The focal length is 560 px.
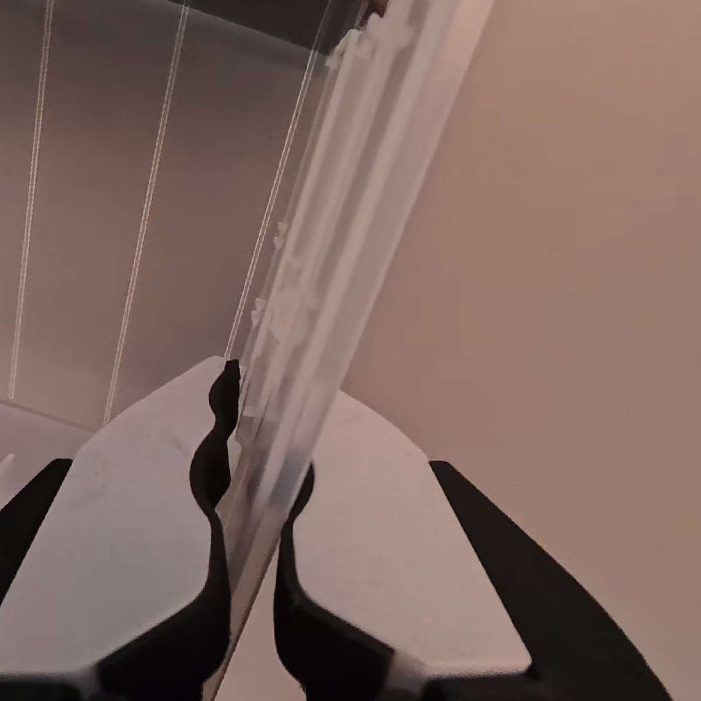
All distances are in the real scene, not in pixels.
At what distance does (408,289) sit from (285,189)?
0.05 m

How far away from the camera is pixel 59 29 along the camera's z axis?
14.5cm

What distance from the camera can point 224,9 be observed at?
146 mm

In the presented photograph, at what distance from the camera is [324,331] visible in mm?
79

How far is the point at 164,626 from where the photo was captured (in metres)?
0.06

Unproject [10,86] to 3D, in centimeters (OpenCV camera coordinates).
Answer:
(-9.5, -7.2, 14.8)

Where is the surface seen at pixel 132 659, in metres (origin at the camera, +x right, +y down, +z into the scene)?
(-0.026, 0.036, 0.059)

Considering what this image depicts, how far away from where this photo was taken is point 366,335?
0.18 metres

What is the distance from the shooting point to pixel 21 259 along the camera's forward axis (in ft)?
0.54

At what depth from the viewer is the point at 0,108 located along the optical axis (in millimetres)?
149

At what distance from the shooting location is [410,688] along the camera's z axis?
0.06 meters

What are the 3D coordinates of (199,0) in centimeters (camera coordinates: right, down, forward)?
(-4.0, -8.7, 14.5)

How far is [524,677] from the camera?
65 mm
